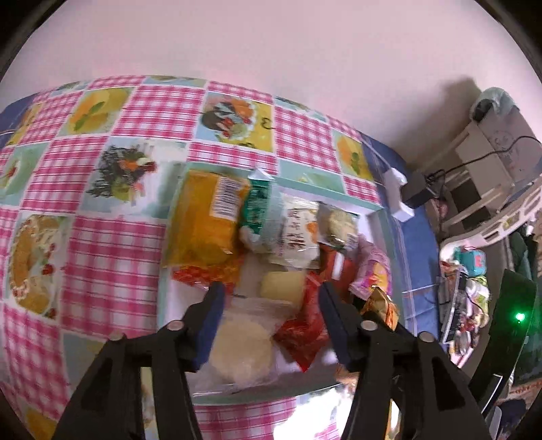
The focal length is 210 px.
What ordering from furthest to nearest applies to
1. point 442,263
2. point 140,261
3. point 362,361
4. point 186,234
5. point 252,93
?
point 442,263 → point 252,93 → point 140,261 → point 186,234 → point 362,361

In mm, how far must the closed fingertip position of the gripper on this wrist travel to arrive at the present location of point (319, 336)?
66

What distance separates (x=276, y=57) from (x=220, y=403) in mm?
470

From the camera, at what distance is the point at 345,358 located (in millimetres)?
68

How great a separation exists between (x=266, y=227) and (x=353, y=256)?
128mm

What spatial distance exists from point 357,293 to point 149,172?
10.40 inches

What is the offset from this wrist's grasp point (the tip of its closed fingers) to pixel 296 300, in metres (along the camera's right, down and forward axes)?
(0.023, 0.024, 0.041)

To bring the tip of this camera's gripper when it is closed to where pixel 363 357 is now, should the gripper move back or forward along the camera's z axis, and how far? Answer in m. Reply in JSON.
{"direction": "back", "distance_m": 0.067}

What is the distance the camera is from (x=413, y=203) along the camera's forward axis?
12.68 inches

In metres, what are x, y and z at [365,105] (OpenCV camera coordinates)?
(0.213, -0.283, 0.366)

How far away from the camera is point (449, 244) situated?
38.9cm

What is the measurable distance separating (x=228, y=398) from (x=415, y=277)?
354mm

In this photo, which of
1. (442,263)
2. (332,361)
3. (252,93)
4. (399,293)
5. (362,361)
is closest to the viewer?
(362,361)

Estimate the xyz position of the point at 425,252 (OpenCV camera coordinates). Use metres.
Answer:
(0.334, 0.043, 0.355)

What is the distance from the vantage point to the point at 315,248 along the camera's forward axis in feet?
0.722

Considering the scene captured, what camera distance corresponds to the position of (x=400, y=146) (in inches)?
18.77

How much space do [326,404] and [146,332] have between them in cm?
20.6

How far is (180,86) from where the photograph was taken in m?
0.258

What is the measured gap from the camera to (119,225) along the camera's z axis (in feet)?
0.557

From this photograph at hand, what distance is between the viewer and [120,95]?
214 millimetres

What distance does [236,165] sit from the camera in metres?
0.252

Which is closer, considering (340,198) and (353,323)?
(353,323)

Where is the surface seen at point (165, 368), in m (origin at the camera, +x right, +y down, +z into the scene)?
(-0.034, 0.044, 0.051)

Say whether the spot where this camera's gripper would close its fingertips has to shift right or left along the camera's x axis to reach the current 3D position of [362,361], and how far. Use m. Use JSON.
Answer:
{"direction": "right", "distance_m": 0.036}

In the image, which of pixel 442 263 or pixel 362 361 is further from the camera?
pixel 442 263

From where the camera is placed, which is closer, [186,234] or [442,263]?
[186,234]

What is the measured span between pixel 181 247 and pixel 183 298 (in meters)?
0.055
